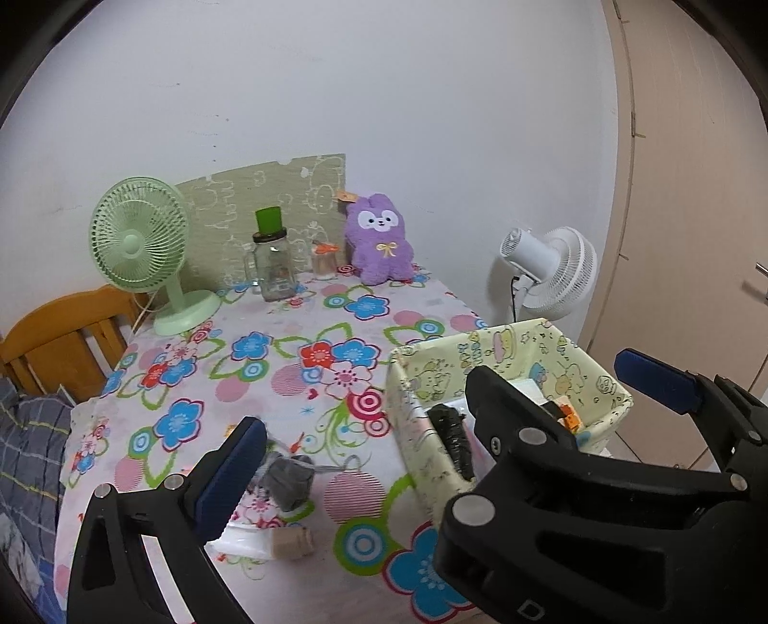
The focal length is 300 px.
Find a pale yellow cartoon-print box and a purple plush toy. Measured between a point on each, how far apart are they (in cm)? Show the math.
Pale yellow cartoon-print box: pixel (427, 373), depth: about 29.2 cm
Purple plush toy: pixel (382, 256), depth: about 60.2 cm
Difference in the image plane: about 20.9 cm
Depth difference = 60.2 - 29.2 = 31.0 cm
Straight-line distance = sqrt(difference in the image plane^2 + depth difference^2) = sqrt(20.9^2 + 31.0^2) = 37.4 cm
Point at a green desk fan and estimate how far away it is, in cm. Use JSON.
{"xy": [153, 239], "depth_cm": 35.5}
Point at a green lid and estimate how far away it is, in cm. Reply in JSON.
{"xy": [268, 217], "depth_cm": 49.9}
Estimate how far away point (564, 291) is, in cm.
65.5
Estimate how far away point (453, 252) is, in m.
0.819
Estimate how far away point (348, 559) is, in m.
0.194
